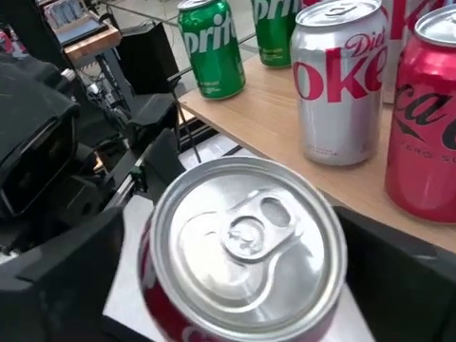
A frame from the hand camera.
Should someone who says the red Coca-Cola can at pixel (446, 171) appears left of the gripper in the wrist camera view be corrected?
yes
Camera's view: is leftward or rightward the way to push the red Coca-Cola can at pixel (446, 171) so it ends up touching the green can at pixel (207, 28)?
leftward
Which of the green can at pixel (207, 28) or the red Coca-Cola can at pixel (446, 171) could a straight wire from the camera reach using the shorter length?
the red Coca-Cola can
